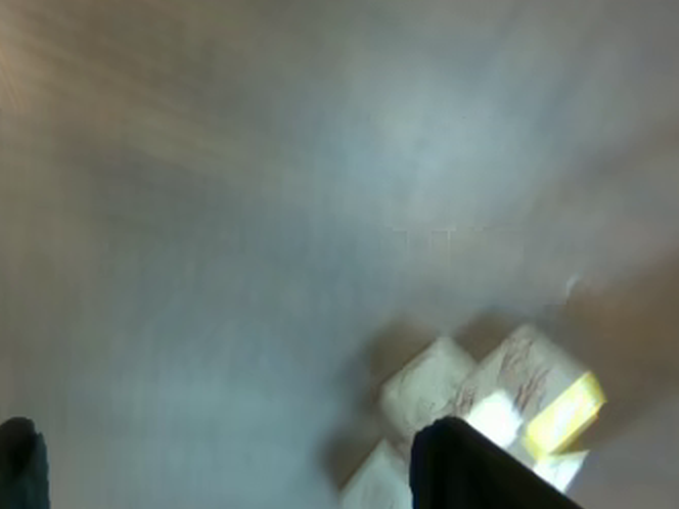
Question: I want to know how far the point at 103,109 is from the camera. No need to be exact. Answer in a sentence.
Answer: The camera sees the point at 103,109 at a depth of 5 in.

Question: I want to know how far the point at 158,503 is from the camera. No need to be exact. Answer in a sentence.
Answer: The camera sees the point at 158,503 at a depth of 8 in.

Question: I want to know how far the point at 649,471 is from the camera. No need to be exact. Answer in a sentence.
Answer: The camera sees the point at 649,471 at a depth of 16 in.

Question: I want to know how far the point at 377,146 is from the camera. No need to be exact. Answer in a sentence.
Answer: The camera sees the point at 377,146 at a depth of 7 in.

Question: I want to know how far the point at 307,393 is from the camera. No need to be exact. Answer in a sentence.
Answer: The camera sees the point at 307,393 at a depth of 9 in.

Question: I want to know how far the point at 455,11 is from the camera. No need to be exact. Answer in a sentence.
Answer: The camera sees the point at 455,11 at a depth of 7 in.

